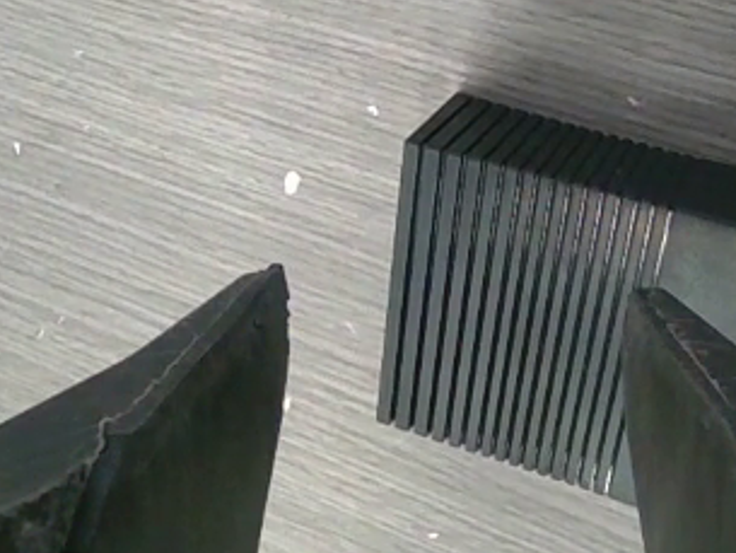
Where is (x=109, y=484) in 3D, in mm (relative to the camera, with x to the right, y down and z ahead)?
(-19, 16, 83)

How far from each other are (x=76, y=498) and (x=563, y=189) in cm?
12.1

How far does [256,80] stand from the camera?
23.2 centimetres

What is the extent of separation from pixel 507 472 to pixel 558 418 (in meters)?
0.051

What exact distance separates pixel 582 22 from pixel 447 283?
5.6 cm

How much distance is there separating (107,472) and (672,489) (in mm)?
57

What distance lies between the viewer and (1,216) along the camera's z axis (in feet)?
0.946

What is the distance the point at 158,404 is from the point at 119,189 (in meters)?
0.174

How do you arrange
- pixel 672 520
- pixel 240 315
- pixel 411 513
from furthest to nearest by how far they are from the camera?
pixel 411 513, pixel 240 315, pixel 672 520

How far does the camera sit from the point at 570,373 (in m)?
0.197

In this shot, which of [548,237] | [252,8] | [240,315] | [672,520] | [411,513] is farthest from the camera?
[411,513]

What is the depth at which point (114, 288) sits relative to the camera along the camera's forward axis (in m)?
0.281

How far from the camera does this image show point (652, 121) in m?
0.195

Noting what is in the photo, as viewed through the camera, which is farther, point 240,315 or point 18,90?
point 18,90

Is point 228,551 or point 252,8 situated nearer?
point 228,551

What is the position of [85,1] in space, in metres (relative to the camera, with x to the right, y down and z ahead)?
(-0.065, -0.064, 0.244)

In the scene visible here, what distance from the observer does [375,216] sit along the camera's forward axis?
23.5 cm

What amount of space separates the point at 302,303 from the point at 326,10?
73mm

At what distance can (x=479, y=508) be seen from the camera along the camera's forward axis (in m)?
0.259

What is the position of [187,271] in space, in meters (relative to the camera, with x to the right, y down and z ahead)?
(-0.045, -0.002, 0.267)

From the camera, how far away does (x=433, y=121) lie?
0.198m

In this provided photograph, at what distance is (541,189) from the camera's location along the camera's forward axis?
7.19 inches

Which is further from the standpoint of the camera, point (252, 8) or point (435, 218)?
point (252, 8)
